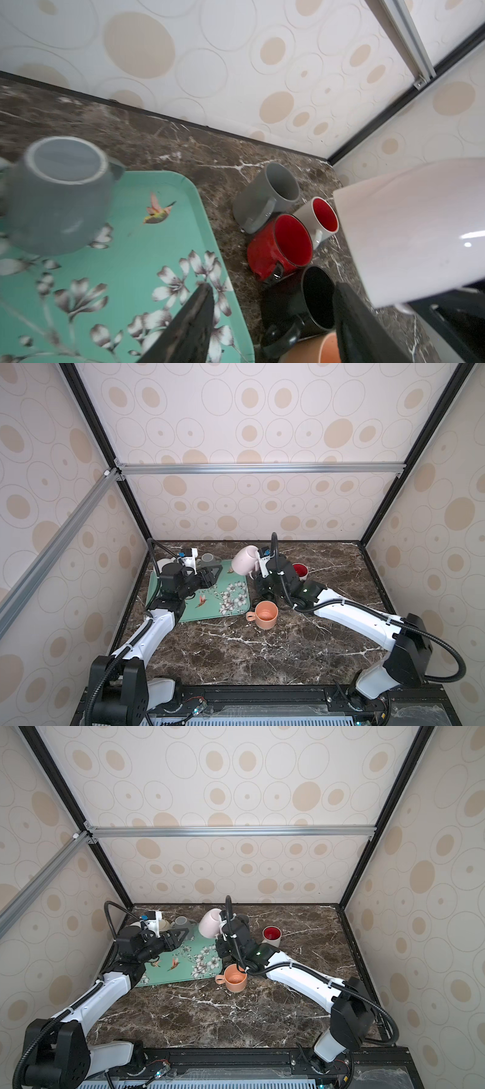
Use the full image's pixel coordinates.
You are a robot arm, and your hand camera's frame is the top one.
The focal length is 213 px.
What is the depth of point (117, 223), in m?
0.275
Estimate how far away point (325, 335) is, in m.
0.274
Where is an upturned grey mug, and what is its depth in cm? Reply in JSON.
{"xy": [58, 197], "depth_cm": 17.8}
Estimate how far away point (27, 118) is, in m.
0.282
